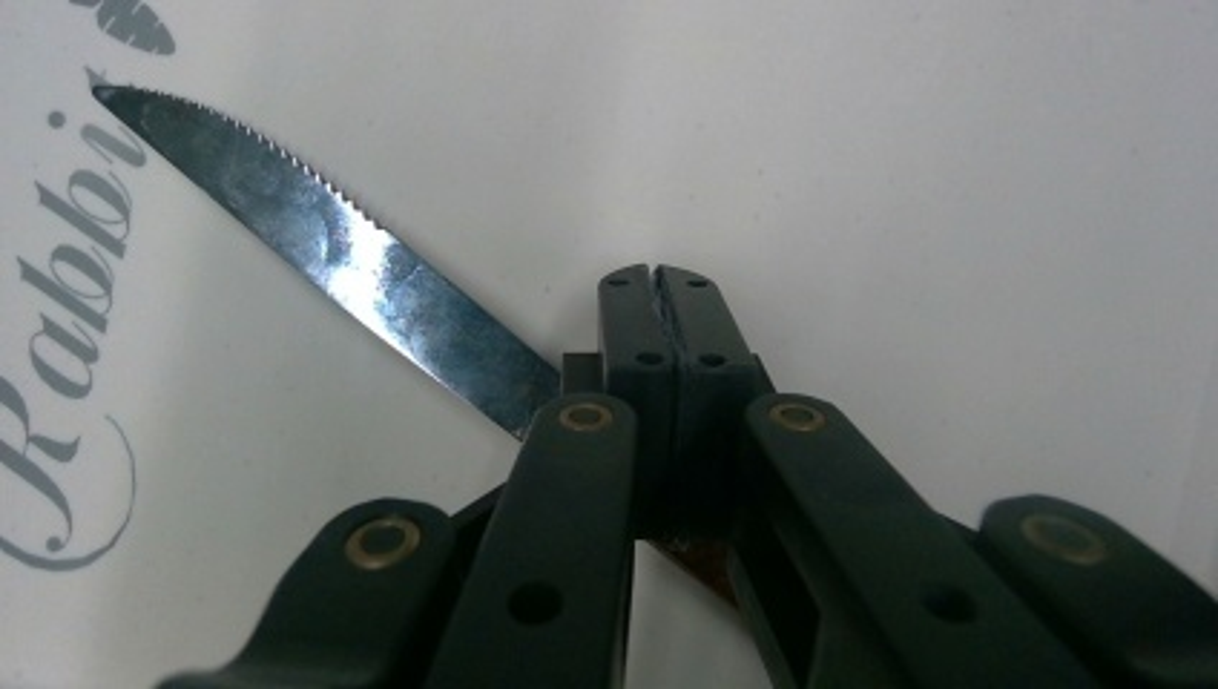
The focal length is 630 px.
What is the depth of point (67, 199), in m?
0.109
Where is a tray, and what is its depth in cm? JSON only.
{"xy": [932, 173], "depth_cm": 11.1}
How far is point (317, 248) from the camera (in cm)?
11.0
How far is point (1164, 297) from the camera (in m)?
0.112
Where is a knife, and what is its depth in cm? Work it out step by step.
Location: (357, 259)
Endpoints: (299, 272), (355, 203)
Apparent size = √((355 - 299)² + (272 - 203)²) = 89 px
True size ≈ 1.6 cm
Distance = focal length × true size / apparent size = 630 × 1.6 / 89 = 11.3 cm
